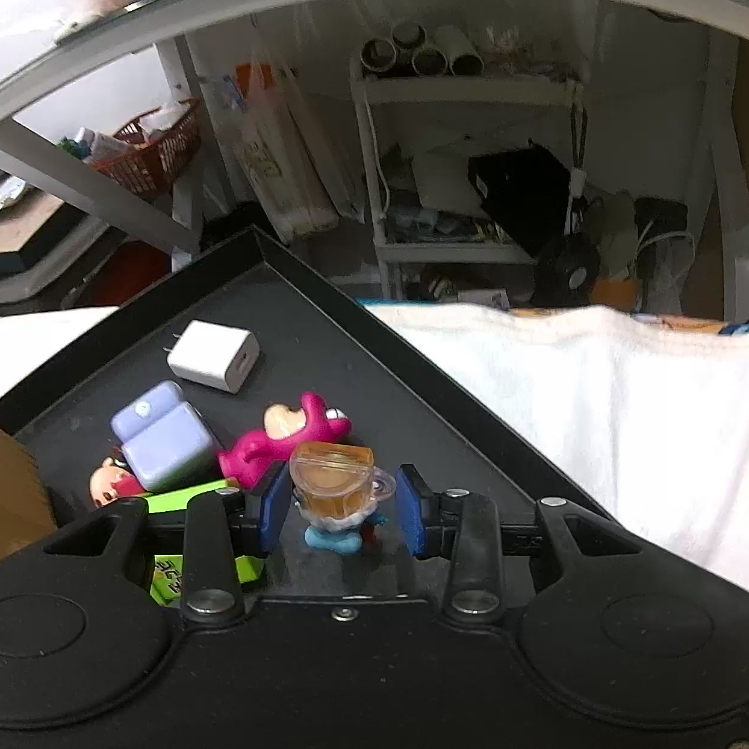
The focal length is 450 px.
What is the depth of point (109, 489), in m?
0.195
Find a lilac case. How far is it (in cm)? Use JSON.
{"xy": [162, 436], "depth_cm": 20.3}
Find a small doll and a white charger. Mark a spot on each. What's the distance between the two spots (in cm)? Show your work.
Small doll: pixel (109, 486), depth ≈ 19.6 cm
White charger: pixel (213, 355), depth ≈ 25.8 cm
Offset across the image ≈ 7.8 cm
Depth offset = 25.8 − 19.6 = 6.2 cm
Straight-line distance = √(offset across the image² + depth offset²) = √(7.8² + 6.2²) = 10.0 cm
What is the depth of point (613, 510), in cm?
18.1
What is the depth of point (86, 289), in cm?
58.5
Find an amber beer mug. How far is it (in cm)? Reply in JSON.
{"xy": [331, 484], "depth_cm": 13.2}
